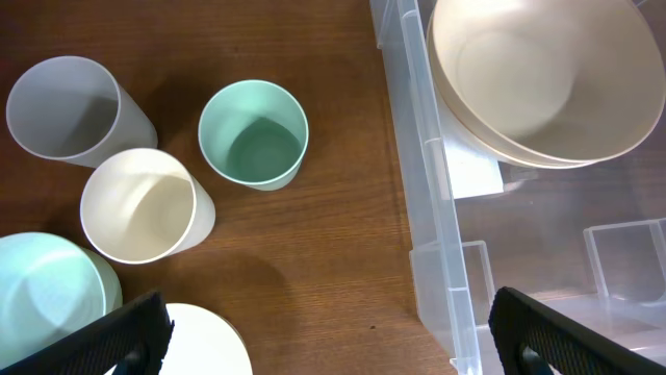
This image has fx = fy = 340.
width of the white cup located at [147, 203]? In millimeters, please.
79
